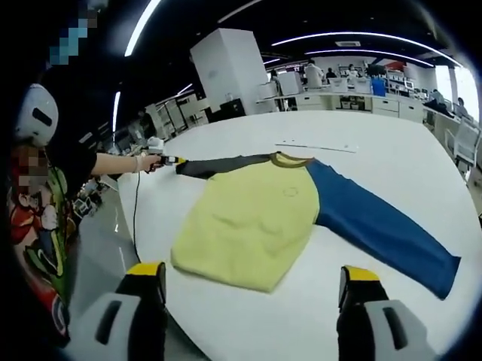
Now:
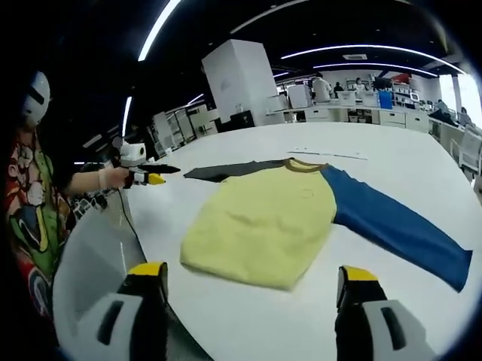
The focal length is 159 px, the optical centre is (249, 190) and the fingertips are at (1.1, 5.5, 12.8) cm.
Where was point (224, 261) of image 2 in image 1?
[210, 264]
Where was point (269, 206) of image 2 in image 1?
[254, 206]
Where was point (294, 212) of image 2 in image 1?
[277, 212]
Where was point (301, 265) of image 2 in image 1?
[282, 267]
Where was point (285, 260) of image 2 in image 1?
[268, 263]
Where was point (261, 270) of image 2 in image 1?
[245, 272]
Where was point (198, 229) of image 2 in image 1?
[187, 230]
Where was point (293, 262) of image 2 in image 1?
[275, 264]
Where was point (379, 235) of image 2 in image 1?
[362, 237]
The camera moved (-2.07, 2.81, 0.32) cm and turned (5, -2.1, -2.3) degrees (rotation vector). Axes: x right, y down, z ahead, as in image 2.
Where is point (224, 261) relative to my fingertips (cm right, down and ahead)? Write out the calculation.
In image 1: (210, 264)
Lens distortion: too large to triangulate
Depth ≈ 22.4 cm
Right of the camera ≈ -3.9 cm
Down from the camera ≈ 10.9 cm
From the fingertips = (right, down, depth) − fingertips = (-3.9, 10.9, 22.4) − (1.1, 5.5, 12.8) = (-5.0, 5.4, 9.6) cm
Between the fingers? no
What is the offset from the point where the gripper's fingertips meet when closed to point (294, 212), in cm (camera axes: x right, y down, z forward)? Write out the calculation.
In image 1: (277, 212)
Lens distortion: small
Without the rotation = (277, 212) rotated by (-5, 2.1, 2.3) degrees = (282, 228)
Parallax in y = 228 − 212 = 16 px
Pixels from centre = 228 − 190 = 38 px
Depth = (focal length × move down − pixels from centre × move ahead) ÷ parallax = (159 × 2.81 − 38 × 0.32) ÷ 16 = (446.79 − 12.16) ÷ 16 = 434.63 ÷ 16 = 27.2 cm
Right of the camera = (x − centre x) × depth ÷ focal length = (294 − 249) × 27.2 ÷ 159 = 7.7 cm
Down from the camera = (y − centre y) × depth ÷ focal length = (212 − 190) × 27.2 ÷ 159 = 3.8 cm
From the fingertips = (right, down, depth) − fingertips = (7.7, 3.8, 27.2) − (1.1, 5.5, 12.8) = (6.6, -1.7, 14.4) cm
Between the fingers? no
